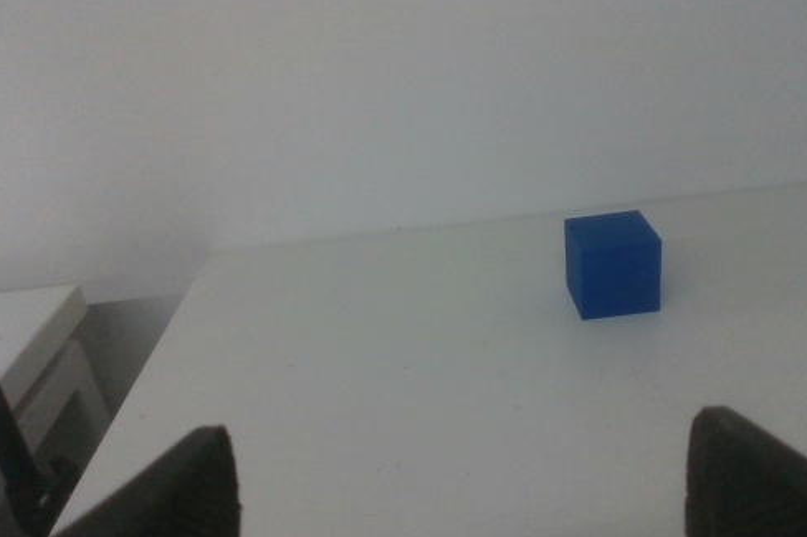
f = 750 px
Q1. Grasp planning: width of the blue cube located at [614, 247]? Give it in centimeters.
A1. Roughly 6.3 centimeters.

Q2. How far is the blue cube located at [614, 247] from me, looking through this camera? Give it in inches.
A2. Roughly 18.1 inches.

